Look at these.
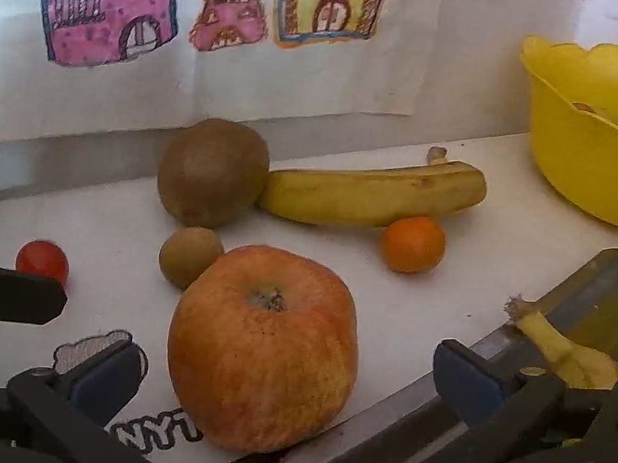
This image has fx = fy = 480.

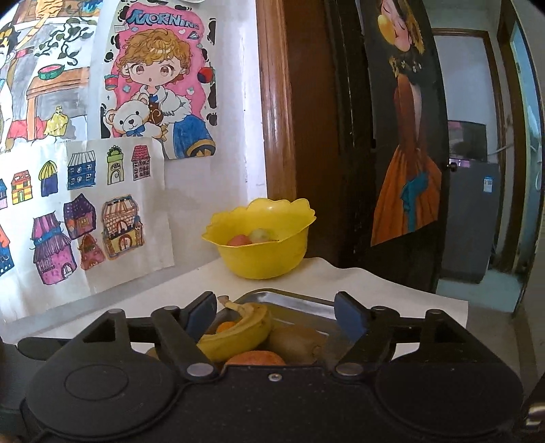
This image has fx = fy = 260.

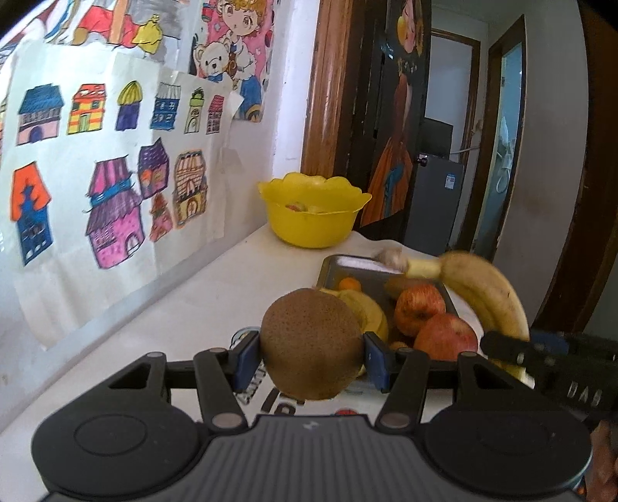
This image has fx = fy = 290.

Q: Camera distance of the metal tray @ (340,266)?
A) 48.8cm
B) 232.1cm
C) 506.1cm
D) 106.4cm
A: A) 48.8cm
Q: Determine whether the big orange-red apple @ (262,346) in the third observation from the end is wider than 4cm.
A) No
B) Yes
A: B) Yes
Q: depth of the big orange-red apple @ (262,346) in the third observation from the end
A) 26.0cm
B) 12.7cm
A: B) 12.7cm
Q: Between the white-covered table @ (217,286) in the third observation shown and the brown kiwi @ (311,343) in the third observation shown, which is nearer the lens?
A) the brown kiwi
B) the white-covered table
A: A) the brown kiwi
